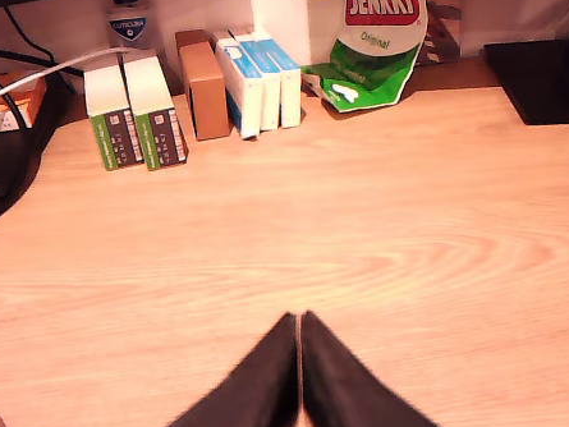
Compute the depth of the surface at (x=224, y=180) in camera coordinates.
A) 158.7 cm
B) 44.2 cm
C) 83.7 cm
B
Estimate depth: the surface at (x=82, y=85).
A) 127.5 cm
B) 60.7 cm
B
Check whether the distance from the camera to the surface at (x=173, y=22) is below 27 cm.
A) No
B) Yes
A
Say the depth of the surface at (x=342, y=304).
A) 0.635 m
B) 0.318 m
B
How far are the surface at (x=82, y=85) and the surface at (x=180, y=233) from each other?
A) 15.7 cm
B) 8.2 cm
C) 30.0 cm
C
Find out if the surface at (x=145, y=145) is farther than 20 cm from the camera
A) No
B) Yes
B
